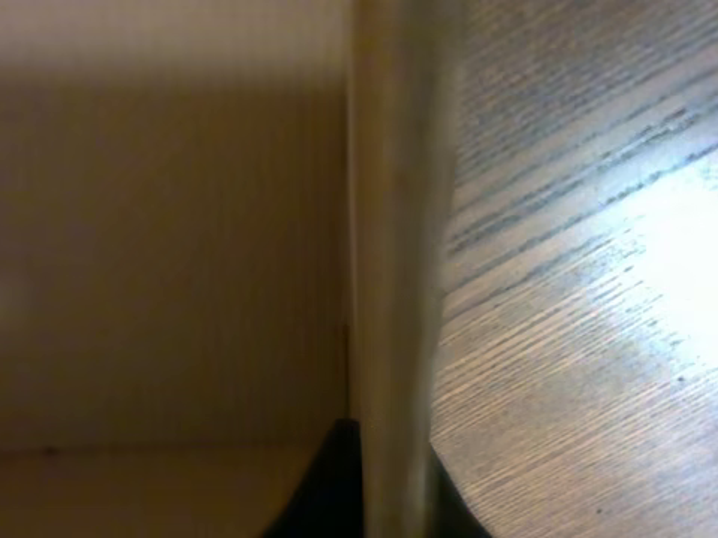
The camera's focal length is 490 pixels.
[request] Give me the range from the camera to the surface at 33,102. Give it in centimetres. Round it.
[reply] 12 cm
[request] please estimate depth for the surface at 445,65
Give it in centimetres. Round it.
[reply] 12 cm
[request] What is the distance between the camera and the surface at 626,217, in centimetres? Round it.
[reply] 14 cm
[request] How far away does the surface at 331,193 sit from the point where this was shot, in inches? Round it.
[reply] 5 in
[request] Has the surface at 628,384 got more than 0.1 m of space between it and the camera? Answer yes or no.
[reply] yes
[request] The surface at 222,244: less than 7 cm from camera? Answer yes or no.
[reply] no
